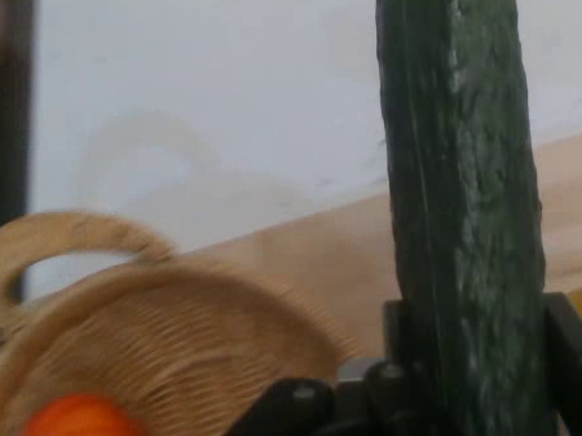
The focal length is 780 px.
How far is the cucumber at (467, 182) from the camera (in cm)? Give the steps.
Real span: about 3.0 cm
Opposite edges: (390, 190), (536, 176)
Apparent span = sqrt((536 - 390)^2 + (190 - 176)^2) = 147 px
Depth = focal length * real span / apparent span = 780 * 3.0 / 147 = 15.9 cm
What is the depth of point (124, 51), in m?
0.518
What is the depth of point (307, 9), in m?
0.480
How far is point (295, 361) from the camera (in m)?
0.391
